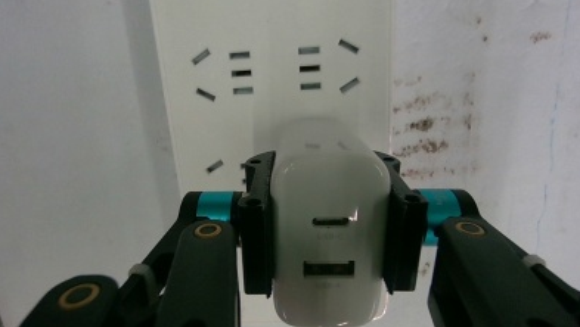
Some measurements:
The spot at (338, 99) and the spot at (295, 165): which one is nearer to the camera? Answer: The spot at (295, 165) is nearer.
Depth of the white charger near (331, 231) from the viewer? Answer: The white charger near (331, 231) sits about 8.2 cm away.
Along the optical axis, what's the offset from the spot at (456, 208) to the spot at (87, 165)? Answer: Estimated 7.6 cm.
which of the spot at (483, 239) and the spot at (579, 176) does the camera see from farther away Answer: the spot at (579, 176)
